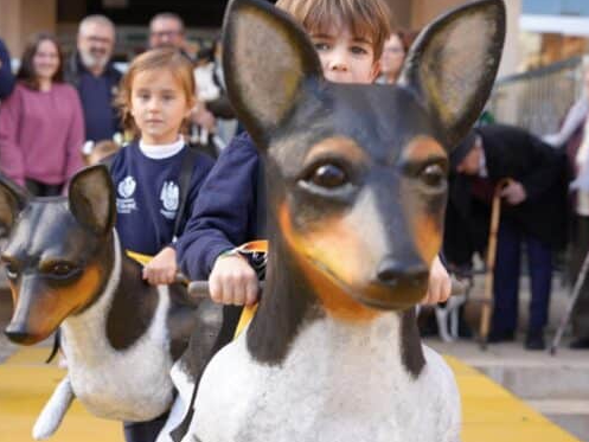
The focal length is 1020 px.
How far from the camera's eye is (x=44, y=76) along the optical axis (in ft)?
19.5

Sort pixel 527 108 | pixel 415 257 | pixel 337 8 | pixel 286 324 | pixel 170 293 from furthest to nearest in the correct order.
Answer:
pixel 527 108 → pixel 170 293 → pixel 337 8 → pixel 286 324 → pixel 415 257

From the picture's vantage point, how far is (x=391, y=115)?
5.10 feet

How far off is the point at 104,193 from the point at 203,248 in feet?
1.80

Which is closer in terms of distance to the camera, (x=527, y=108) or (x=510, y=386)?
(x=510, y=386)

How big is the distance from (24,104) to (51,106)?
18 cm

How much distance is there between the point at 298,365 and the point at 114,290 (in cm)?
117

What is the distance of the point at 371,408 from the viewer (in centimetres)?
166

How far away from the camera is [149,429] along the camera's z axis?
297 cm

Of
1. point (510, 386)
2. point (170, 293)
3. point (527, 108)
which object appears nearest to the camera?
point (170, 293)

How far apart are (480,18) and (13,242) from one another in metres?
1.34

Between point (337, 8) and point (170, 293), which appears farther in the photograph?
point (170, 293)

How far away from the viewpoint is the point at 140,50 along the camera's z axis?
274 inches

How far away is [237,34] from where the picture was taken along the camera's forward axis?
1601 millimetres

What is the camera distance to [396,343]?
5.49 feet

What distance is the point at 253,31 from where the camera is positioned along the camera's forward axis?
1.60m

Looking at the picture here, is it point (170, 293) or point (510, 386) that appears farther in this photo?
point (510, 386)

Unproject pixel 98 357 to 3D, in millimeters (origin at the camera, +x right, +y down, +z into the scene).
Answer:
(-520, 363, 2696)

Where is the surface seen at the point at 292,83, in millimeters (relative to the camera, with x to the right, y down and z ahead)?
(-4, -218, 1606)

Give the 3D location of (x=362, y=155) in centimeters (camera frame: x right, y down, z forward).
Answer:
(10, -10, 150)

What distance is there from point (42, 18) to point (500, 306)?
23.4 feet

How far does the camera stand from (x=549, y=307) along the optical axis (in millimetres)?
7080

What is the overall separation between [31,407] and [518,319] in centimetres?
375
